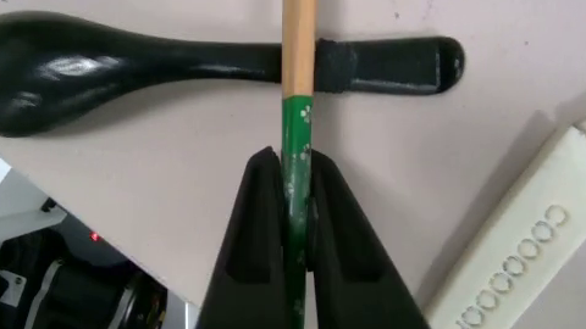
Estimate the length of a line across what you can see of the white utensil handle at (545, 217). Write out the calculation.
Real size ≈ 3.0 cm
Edges: (509, 189), (581, 245)
Size in pixels = √((581 - 509)² + (245 - 189)²) = 91 px
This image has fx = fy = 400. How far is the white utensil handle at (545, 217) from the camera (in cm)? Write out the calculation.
Depth = focal length · real size / size in pixels = 400 · 3.0 / 91 = 13.2 cm
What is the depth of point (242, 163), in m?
0.142
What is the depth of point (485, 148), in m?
0.142
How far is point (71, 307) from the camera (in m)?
0.737
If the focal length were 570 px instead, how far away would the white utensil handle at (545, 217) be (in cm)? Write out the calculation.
Depth = focal length · real size / size in pixels = 570 · 3.0 / 91 = 18.8 cm
